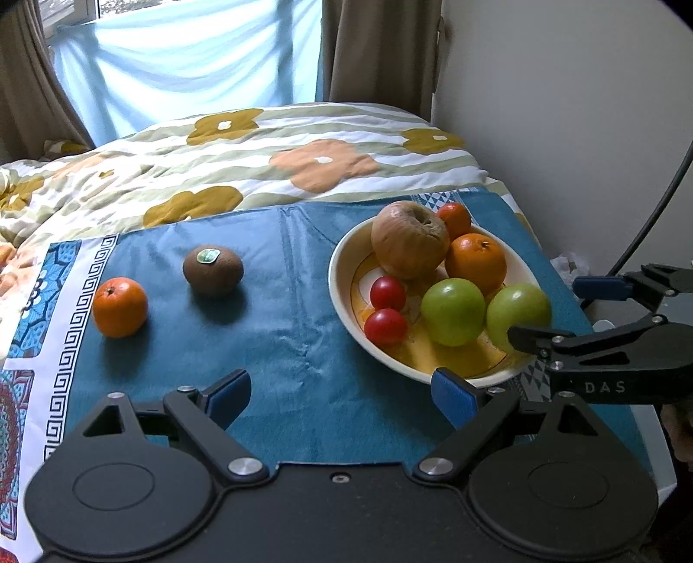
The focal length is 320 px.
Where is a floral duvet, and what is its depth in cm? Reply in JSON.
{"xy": [303, 160], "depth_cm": 82.2}
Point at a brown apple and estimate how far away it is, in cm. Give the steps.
Position in the image: (409, 241)
Edges: (376, 216), (439, 265)
Size in pixels = sqrt((439 - 376)**2 + (265 - 216)**2) = 80 px
Actual size ~ 7.0 cm
Depth = focal length * actual size / size in pixels = 320 * 7.0 / 80 = 28.0 cm
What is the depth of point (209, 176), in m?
0.75
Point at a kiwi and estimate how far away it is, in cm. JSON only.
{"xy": [212, 270], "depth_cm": 26.9}
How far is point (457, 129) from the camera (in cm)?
116.6
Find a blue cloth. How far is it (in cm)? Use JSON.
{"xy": [277, 321], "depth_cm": 27.7}
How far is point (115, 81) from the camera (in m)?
0.97
